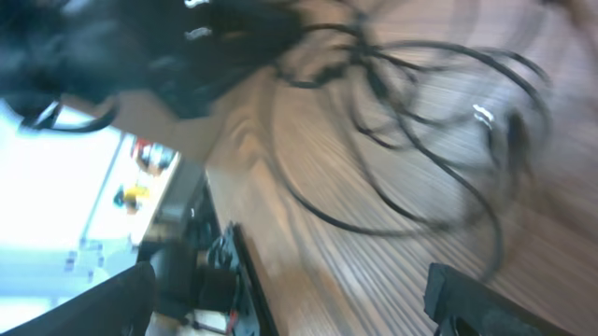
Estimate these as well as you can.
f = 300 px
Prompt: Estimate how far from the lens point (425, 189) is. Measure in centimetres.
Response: 27.2 centimetres.

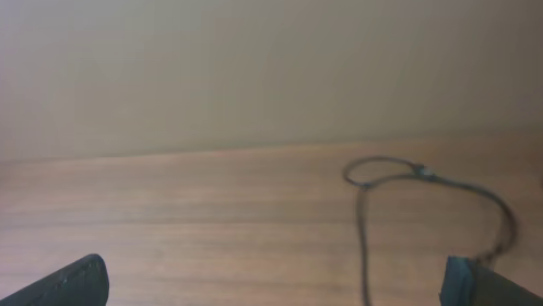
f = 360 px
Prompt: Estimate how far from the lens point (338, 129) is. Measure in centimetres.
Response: 63.0 centimetres.

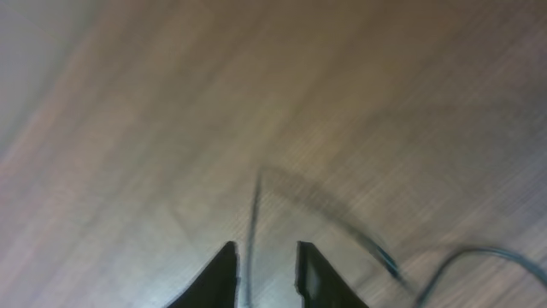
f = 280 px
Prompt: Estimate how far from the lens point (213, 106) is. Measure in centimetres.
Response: 26.6 centimetres.

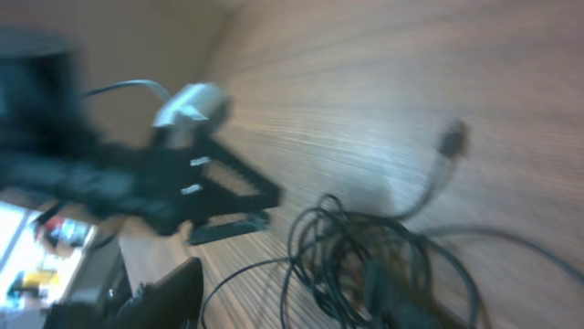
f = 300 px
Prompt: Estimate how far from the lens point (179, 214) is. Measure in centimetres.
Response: 18.9 centimetres.

